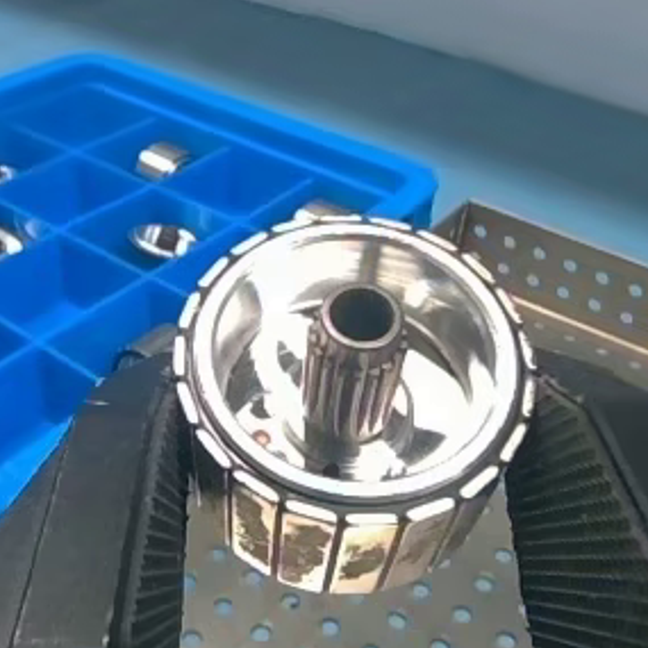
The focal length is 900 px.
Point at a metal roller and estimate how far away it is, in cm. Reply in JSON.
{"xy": [358, 399], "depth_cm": 8.3}
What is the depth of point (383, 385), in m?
0.083
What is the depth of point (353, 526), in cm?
7.7
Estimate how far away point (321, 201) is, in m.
0.413
